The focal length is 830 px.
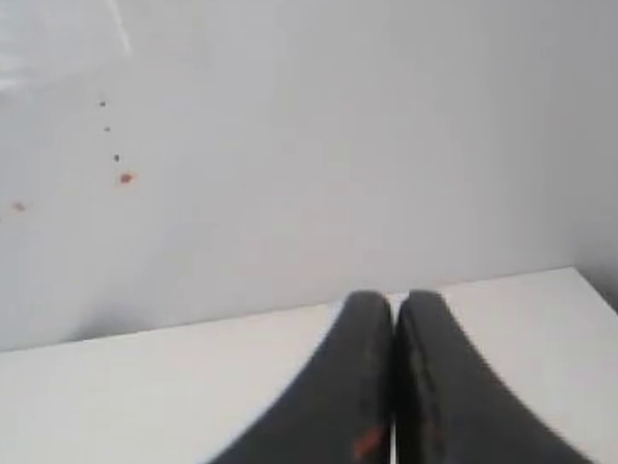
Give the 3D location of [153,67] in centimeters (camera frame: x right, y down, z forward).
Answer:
(-11.8, -12.6, 64.5)

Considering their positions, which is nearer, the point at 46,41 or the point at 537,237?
the point at 46,41

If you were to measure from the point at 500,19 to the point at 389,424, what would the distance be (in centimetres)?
59.2

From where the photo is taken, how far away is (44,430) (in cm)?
60.9

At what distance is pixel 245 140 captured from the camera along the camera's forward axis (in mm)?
676

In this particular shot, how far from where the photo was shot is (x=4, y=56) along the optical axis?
61.9 centimetres

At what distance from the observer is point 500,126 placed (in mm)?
681

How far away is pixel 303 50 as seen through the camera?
64.6cm

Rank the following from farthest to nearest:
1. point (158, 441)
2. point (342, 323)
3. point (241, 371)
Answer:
1. point (241, 371)
2. point (158, 441)
3. point (342, 323)

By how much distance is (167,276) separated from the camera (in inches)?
28.47

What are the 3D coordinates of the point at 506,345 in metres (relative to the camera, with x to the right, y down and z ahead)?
(0.150, 0.086, 0.636)

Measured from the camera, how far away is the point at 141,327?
2.427ft

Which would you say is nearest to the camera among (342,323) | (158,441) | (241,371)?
(342,323)

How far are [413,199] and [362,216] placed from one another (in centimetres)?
4.6

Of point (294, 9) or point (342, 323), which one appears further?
point (294, 9)

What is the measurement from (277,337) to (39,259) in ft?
0.664

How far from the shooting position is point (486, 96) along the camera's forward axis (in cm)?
66.9

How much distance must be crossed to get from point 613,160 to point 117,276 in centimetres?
42.9

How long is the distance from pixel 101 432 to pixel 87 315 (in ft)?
0.511

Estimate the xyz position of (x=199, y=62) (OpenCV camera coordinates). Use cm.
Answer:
(-8.4, -13.1, 64.6)

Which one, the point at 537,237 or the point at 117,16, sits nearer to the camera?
the point at 117,16

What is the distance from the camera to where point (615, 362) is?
0.595 m

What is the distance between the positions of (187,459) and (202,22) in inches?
12.23
